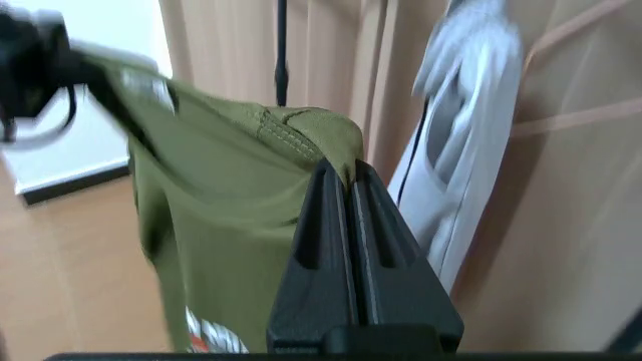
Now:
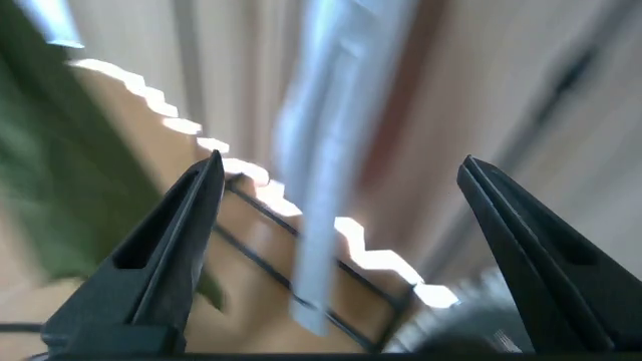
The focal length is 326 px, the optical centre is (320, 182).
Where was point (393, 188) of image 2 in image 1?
[477, 320]
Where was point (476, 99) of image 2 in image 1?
[573, 244]
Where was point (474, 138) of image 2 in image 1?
[575, 284]
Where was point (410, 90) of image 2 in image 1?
[495, 224]
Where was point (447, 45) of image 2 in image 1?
[534, 187]
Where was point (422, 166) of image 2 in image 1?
[511, 303]
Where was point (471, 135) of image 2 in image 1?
[570, 280]
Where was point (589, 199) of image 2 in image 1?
out of view
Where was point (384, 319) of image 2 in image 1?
out of view
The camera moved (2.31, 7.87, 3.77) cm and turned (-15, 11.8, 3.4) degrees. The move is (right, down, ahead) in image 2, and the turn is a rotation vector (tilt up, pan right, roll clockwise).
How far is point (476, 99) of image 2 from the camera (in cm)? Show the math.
Same point in image 1: (573, 244)
Lens distortion: small
With the camera's turn undone = (573, 244) rotated by (15, -11.8, -3.4) degrees = (478, 144)
Disparity in y = 144 − 99 = 45 px
Pixels from centre = 144 − 182 = -38 px
Depth = (focal length × move down − pixels from centre × move ahead) ÷ disparity = (326 × 7.87 − (-38) × 3.77) ÷ 45 = (2565.62 − (-143.26)) ÷ 45 = 2708.88 ÷ 45 = 60.2 cm
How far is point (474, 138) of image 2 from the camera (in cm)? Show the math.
Same point in image 1: (575, 284)
Lens distortion: small
With the camera's turn undone = (575, 284) rotated by (15, -11.8, -3.4) degrees = (476, 178)
Disparity in y = 178 − 138 = 40 px
Pixels from centre = 178 − 182 = -4 px
Depth = (focal length × move down − pixels from centre × move ahead) ÷ disparity = (326 × 7.87 − (-4) × 3.77) ÷ 40 = (2565.62 − (-15.08)) ÷ 40 = 2580.7 ÷ 40 = 64.5 cm
